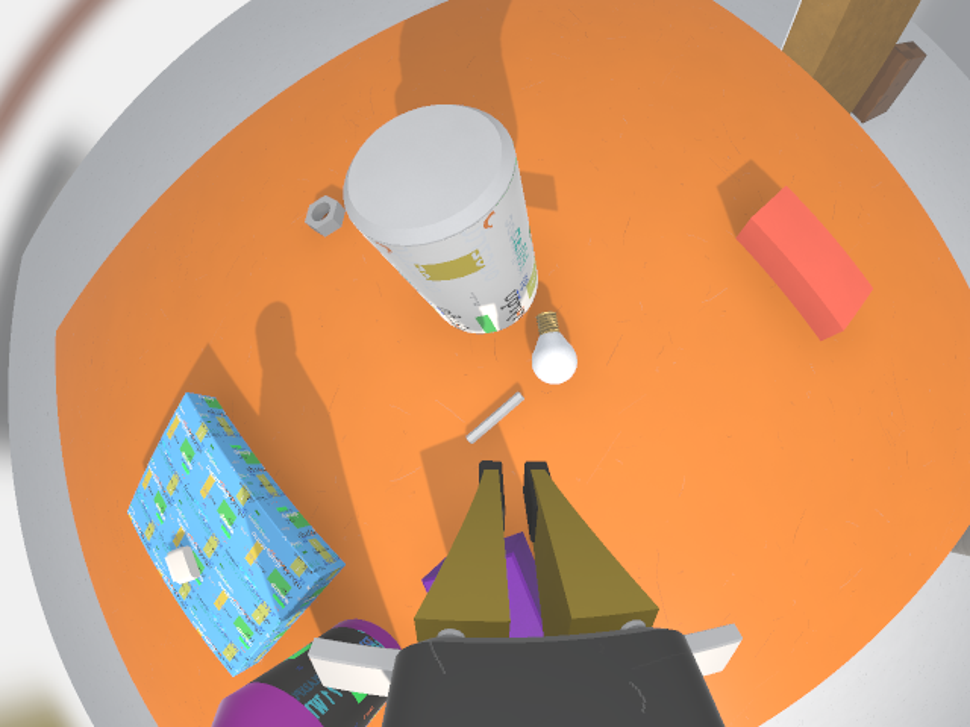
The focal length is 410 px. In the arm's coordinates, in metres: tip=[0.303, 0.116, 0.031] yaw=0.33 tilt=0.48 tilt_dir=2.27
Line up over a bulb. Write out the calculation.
Bulb: pixel (552, 352)
Going straight down, the gripper lands at: (527, 466)
Offset right in the image ≈ 0.015 m
Offset up in the image ≈ 0.060 m
Image right, in the arm's axes = (cos(yaw), sin(yaw)) = (cos(0.33), sin(0.33)) = (0.946, 0.324)
Image up, in the arm's axes = (-sin(yaw), cos(yaw)) = (-0.324, 0.946)
Move = offset right · image right + offset up · image up = 0.015 · (0.946, 0.324) + 0.060 · (-0.324, 0.946) = (-0.005, 0.062) m
Target = tip + move = (0.303, 0.116) + (-0.005, 0.062) = (0.298, 0.178) m
Distance to move = √((-0.005)² + 0.062²) = 0.062 m
Already lined up (within 0.02 m)? 0.062 ≥ 0.02, so no
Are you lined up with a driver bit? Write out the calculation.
Driver bit: pixel (494, 417)
Going straight down, the gripper lands at: (527, 466)
Offset right in the image ≈ -0.018 m
Offset up in the image ≈ 0.028 m
Image right, in the arm's axes = (cos(yaw), sin(yaw)) = (cos(0.33), sin(0.33)) = (0.946, 0.324)
Image up, in the arm's axes = (-sin(yaw), cos(yaw)) = (-0.324, 0.946)
Move = offset right · image right + offset up · image up = -0.018 · (0.946, 0.324) + 0.028 · (-0.324, 0.946) = (-0.026, 0.021) m
Target = tip + move = (0.303, 0.116) + (-0.026, 0.021) = (0.277, 0.137) m
Distance to move = √((-0.026)² + 0.021²) = 0.033 m
Lined up (within 0.02 m)? 0.033 ≥ 0.02, so no
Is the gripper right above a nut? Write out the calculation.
Nut: pixel (322, 211)
Going straight down, the gripper lands at: (527, 466)
Offset right in the image ≈ -0.152 m
Offset up in the image ≈ 0.181 m
Image right, in the arm's axes = (cos(yaw), sin(yaw)) = (cos(0.33), sin(0.33)) = (0.946, 0.324)
Image up, in the arm's axes = (-sin(yaw), cos(yaw)) = (-0.324, 0.946)
Move = offset right · image right + offset up · image up = -0.152 · (0.946, 0.324) + 0.181 · (-0.324, 0.946) = (-0.202, 0.122) m
Target = tip + move = (0.303, 0.116) + (-0.202, 0.122) = (0.101, 0.238) m
Distance to move = √((-0.202)² + 0.122²) = 0.236 m
Lined up (within 0.02 m)? 0.236 ≥ 0.02, so no
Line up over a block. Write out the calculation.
Block: pixel (805, 264)
Going straight down, the gripper lands at: (527, 466)
Offset right in the image ≈ 0.174 m
Offset up in the image ≈ 0.110 m
Image right, in the arm's axes = (cos(yaw), sin(yaw)) = (cos(0.33), sin(0.33)) = (0.946, 0.324)
Image up, in the arm's axes = (-sin(yaw), cos(yaw)) = (-0.324, 0.946)
Move = offset right · image right + offset up · image up = 0.174 · (0.946, 0.324) + 0.110 · (-0.324, 0.946) = (0.129, 0.160) m
Target = tip + move = (0.303, 0.116) + (0.129, 0.160) = (0.432, 0.276) m
Distance to move = √(0.129² + 0.160²) = 0.206 m
Already lined up (within 0.02 m)? 0.206 ≥ 0.02, so no
